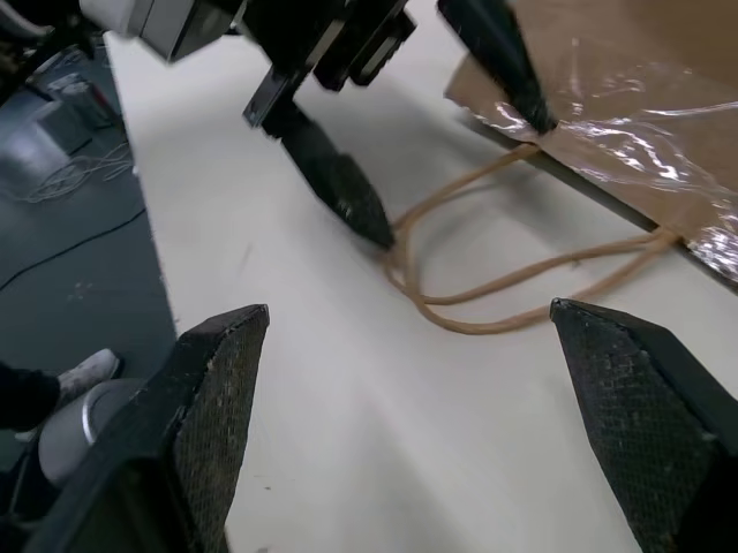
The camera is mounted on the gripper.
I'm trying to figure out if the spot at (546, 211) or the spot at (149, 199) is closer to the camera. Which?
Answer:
spot at (546, 211)
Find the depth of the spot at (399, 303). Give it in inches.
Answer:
7.2
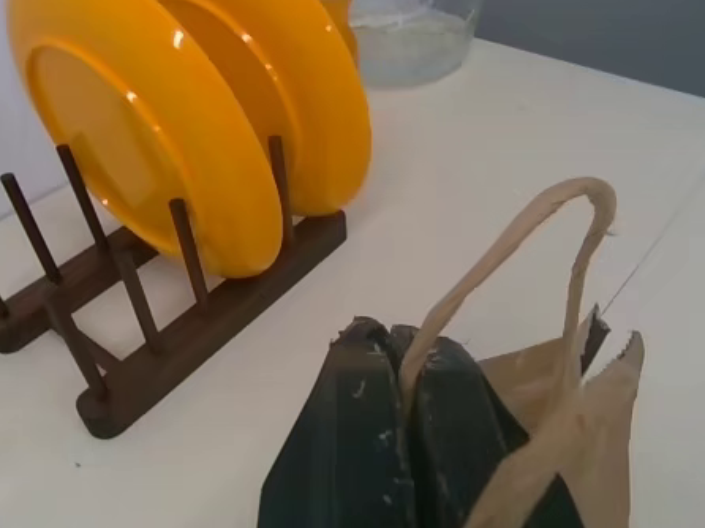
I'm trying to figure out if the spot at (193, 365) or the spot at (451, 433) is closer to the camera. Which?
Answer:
spot at (451, 433)
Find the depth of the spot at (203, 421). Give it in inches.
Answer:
12.7
